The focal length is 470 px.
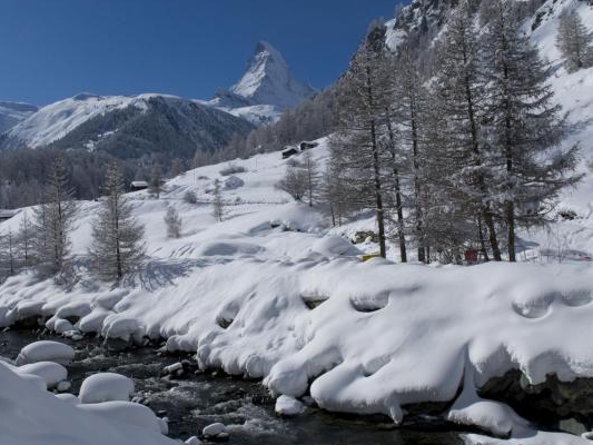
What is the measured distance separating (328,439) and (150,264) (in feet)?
89.4

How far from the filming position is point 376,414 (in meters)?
12.0

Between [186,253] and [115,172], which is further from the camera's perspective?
[186,253]

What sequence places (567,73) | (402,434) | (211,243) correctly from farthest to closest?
(567,73) > (211,243) > (402,434)

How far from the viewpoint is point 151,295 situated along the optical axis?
2669 centimetres

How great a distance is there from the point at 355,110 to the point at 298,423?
1661cm

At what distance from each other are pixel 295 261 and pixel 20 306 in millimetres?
19057

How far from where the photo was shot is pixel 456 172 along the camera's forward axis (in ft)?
61.7

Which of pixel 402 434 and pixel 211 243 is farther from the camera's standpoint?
pixel 211 243

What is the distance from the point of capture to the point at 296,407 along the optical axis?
1298 cm

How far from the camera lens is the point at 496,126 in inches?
727

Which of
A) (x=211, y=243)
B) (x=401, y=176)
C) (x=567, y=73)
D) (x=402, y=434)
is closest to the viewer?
(x=402, y=434)

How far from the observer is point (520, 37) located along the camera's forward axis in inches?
739

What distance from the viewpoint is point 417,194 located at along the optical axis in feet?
79.7

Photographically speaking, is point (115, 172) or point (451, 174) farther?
point (115, 172)

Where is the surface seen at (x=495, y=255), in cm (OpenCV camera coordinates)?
(820, 135, 1923)

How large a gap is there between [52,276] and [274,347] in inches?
1161

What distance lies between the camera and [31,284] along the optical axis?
126 feet

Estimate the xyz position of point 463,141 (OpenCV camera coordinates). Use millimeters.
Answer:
(6841, -3305, 19154)

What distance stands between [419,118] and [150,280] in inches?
786

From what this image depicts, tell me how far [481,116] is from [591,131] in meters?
40.0

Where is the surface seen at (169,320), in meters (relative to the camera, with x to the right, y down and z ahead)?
(-6.23, 4.84, 23.10)

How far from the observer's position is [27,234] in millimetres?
52783
